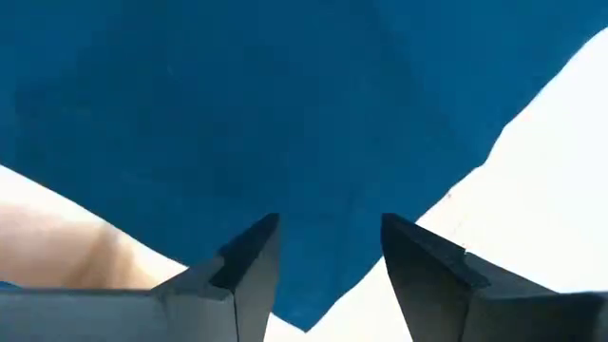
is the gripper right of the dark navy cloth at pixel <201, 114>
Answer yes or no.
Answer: Yes.
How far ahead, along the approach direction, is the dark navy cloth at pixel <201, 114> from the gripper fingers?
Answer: 1.2 cm.
